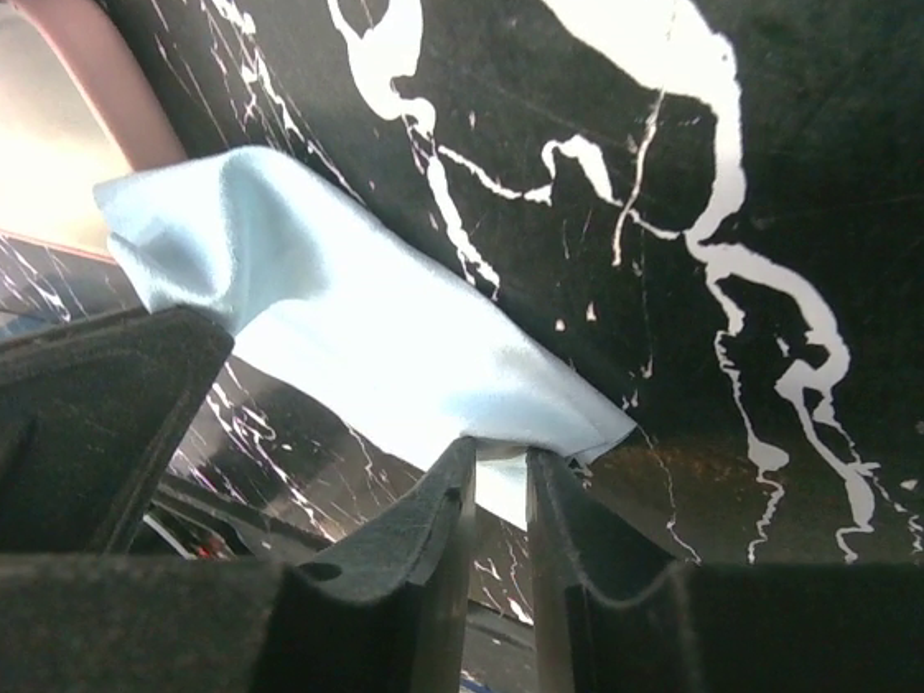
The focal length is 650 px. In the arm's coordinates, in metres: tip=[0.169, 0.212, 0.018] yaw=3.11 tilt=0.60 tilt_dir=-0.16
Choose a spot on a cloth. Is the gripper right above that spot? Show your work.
Cloth: at (239, 236)
Going straight down, the gripper lands at: (503, 452)
Offset right in the picture ≈ -0.053 m
Offset up in the picture ≈ 0.048 m
Picture right, in the arm's axes = (cos(yaw), sin(yaw)) = (cos(3.11), sin(3.11)) = (-1.000, 0.032)
Picture up, in the arm's axes = (-sin(yaw), cos(yaw)) = (-0.032, -1.000)
Move = offset right · picture right + offset up · picture up = -0.053 · (-1.000, 0.032) + 0.048 · (-0.032, -1.000) = (0.051, -0.050) m
New position = tip + move = (0.169, 0.212) + (0.051, -0.050) = (0.220, 0.162) m
Distance to move = √(0.051² + (-0.050)²) = 0.071 m
Lined up (within 0.02 m)? 0.071 ≥ 0.02, so no
